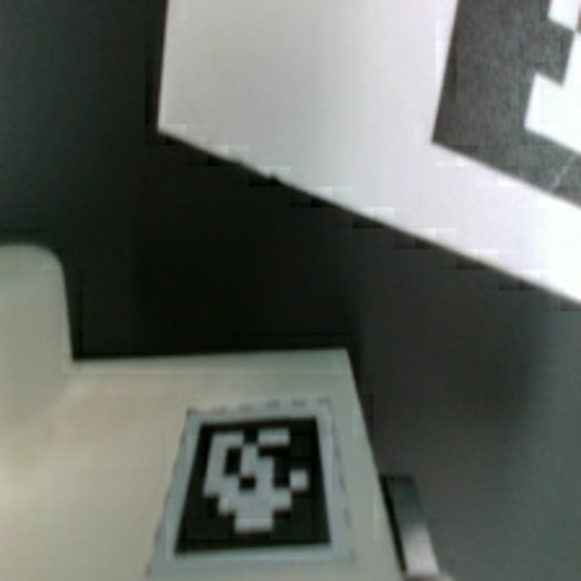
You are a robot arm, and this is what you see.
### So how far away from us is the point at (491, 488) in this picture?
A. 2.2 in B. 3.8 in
B

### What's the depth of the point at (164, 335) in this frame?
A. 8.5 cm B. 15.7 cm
A

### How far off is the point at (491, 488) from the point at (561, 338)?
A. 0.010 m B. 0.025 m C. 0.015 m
B

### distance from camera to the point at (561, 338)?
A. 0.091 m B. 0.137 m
A

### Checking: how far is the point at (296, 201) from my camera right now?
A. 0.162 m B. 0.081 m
B

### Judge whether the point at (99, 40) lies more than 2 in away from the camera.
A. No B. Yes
B

